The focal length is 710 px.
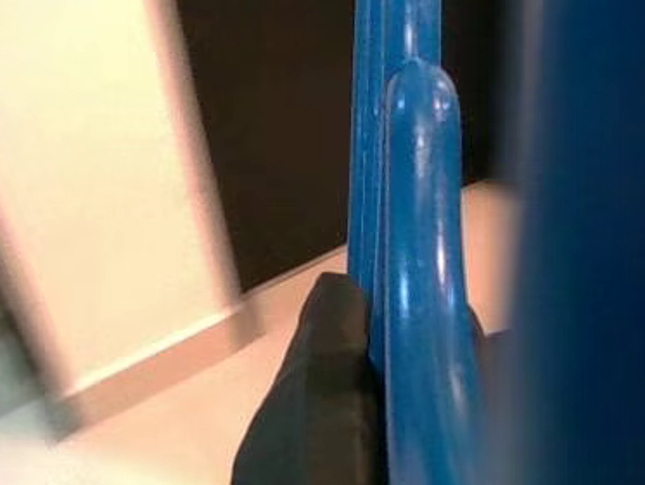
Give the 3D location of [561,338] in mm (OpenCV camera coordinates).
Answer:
(20, 8, 59)

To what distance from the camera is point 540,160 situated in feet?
0.185

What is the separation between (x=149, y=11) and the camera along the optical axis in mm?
933

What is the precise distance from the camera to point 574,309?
59 millimetres

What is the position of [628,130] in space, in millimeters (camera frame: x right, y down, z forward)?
(24, -9, 55)

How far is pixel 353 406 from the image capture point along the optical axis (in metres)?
0.078

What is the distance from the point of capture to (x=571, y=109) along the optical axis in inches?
2.23

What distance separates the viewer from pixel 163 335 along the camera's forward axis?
115.6 centimetres

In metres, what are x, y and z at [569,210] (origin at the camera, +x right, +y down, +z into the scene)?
(0.021, -0.003, 0.058)

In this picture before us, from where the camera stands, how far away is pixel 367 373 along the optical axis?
3.23 inches

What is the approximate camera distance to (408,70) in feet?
0.270

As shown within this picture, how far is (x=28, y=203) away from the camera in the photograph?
975 mm
